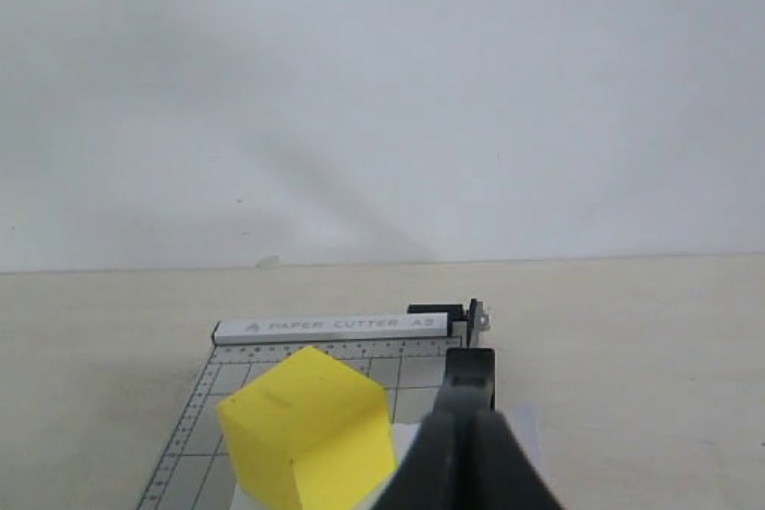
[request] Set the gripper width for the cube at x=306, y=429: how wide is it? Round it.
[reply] Around 9 centimetres across.
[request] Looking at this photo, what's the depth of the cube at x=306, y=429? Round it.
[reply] Depth: 36 centimetres.
